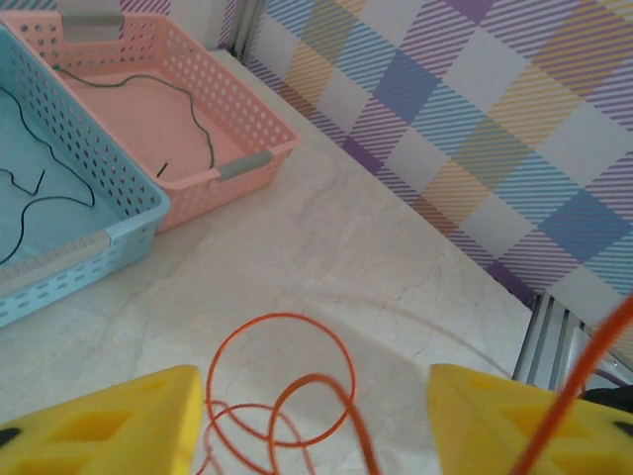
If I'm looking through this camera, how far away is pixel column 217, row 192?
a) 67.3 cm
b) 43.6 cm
b)
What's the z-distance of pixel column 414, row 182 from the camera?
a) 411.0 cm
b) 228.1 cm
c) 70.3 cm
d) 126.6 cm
c)
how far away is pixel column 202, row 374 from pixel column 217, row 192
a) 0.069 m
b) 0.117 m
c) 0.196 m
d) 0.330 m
c)
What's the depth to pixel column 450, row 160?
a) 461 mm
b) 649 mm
b)
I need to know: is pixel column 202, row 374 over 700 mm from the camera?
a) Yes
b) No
b)
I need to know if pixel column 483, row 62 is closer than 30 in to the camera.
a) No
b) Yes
b)
